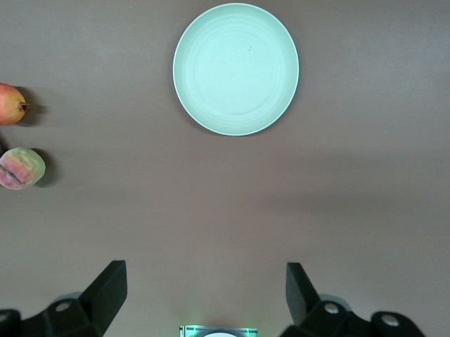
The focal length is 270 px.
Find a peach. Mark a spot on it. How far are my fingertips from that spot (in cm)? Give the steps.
Where the fingertips would meet: pixel (208, 268), depth: about 16.4 cm
Peach: pixel (22, 166), depth: about 50.4 cm
Ahead = object depth - fingertip depth = 50.4 - 16.4 = 34.0 cm
Right of the fingertips: about -37.1 cm
Down from the fingertips: about -6.5 cm
Distance = sqrt(ahead^2 + right^2 + down^2) = sqrt(34.0^2 + (-37.1)^2 + (-6.5)^2) = 50.7 cm
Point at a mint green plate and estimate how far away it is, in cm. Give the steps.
Position in the image: (236, 59)
Opposite edges: (173, 69), (298, 69)
Span in the image = 298 - 173 = 125 px
Physical span: about 22.6 cm
Depth = focal length * physical span / span in the image = 270 * 22.6 / 125 = 48.8 cm
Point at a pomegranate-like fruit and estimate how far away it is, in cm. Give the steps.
Position in the image: (13, 105)
Opposite edges: (14, 88), (14, 123)
Span in the image = 123 - 88 = 35 px
Physical span: about 6.3 cm
Depth = focal length * physical span / span in the image = 270 * 6.3 / 35 = 48.6 cm
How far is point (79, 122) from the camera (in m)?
0.54
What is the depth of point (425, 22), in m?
0.48
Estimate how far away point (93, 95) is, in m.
0.53
